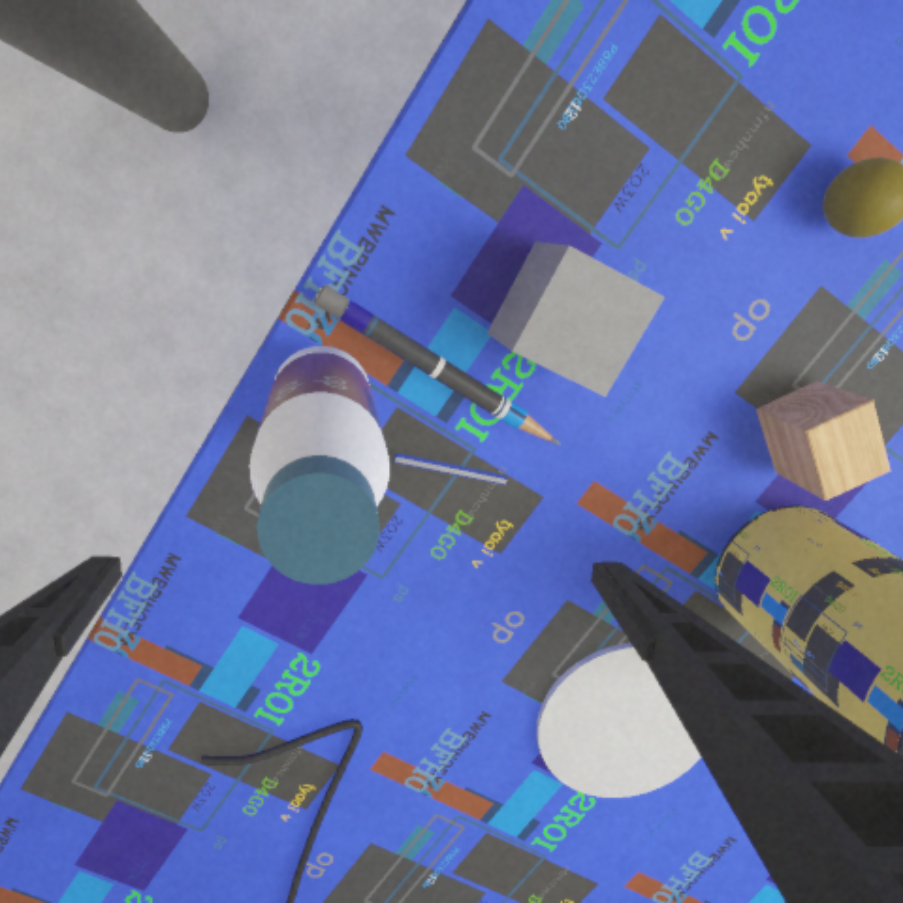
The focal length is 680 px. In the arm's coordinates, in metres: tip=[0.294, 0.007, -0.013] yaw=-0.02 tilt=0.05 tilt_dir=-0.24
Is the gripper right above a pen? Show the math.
Pen: pixel (427, 362)
Spot straight below the gripper: (355, 535)
Error right in the image ~ 0.036 m
Error up in the image ~ 0.018 m
Image right, in the arm's axes = (cos(yaw), sin(yaw)) = (cos(-0.02), sin(-0.02)) = (1.000, -0.020)
Image up, in the arm's axes = (-sin(yaw), cos(yaw)) = (0.020, 1.000)
Move = error right * image right + error up * image up = 0.036 * (1.000, -0.020) + 0.018 * (0.020, 1.000) = (0.036, 0.017) m
Goal = tip + move = (0.294, 0.007) + (0.036, 0.017) = (0.330, 0.024) m
Distance to move = sqrt(0.036**2 + 0.017**2) = 0.040 m
Lined up (within 0.02 m)? 0.040 >= 0.02, so no
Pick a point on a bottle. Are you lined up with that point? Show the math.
Bottle: pixel (320, 484)
Spot straight below the gripper: (355, 535)
Error right in the image ~ -0.008 m
Error up in the image ~ 0.014 m
Image right, in the arm's axes = (cos(yaw), sin(yaw)) = (cos(-0.02), sin(-0.02)) = (1.000, -0.020)
Image up, in the arm's axes = (-sin(yaw), cos(yaw)) = (0.020, 1.000)
Move = error right * image right + error up * image up = -0.008 * (1.000, -0.020) + 0.014 * (0.020, 1.000) = (-0.008, 0.014) m
Goal = tip + move = (0.294, 0.007) + (-0.008, 0.014) = (0.286, 0.021) m
Distance to move = sqrt((-0.008)**2 + 0.014**2) = 0.016 m
Lined up (within 0.02 m)? 0.016 < 0.02, so yes
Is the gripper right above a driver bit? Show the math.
Driver bit: pixel (450, 469)
Spot straight below the gripper: (355, 535)
Error right in the image ~ 0.049 m
Error up in the image ~ -0.032 m (as if seen from straight overhead; perspective puts the point's pixel above the landing spot)
Image right, in the arm's axes = (cos(yaw), sin(yaw)) = (cos(-0.02), sin(-0.02)) = (1.000, -0.020)
Image up, in the arm's axes = (-sin(yaw), cos(yaw)) = (0.020, 1.000)
Move = error right * image right + error up * image up = 0.049 * (1.000, -0.020) + (-0.032) * (0.020, 1.000) = (0.048, -0.033) m
Goal = tip + move = (0.294, 0.007) + (0.048, -0.033) = (0.342, -0.026) m
Distance to move = sqrt(0.048**2 + (-0.033)**2) = 0.058 m
Lined up (within 0.02 m)? 0.058 >= 0.02, so no
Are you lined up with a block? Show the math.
Block: pixel (574, 315)
Spot straight below the gripper: (355, 535)
Error right in the image ~ 0.083 m
Error up in the image ~ 0.042 m
Image right, in the arm's axes = (cos(yaw), sin(yaw)) = (cos(-0.02), sin(-0.02)) = (1.000, -0.020)
Image up, in the arm's axes = (-sin(yaw), cos(yaw)) = (0.020, 1.000)
Move = error right * image right + error up * image up = 0.083 * (1.000, -0.020) + 0.042 * (0.020, 1.000) = (0.084, 0.040) m
Goal = tip + move = (0.294, 0.007) + (0.084, 0.040) = (0.378, 0.047) m
Distance to move = sqrt(0.084**2 + 0.040**2) = 0.093 m
Lined up (within 0.02 m)? 0.093 >= 0.02, so no
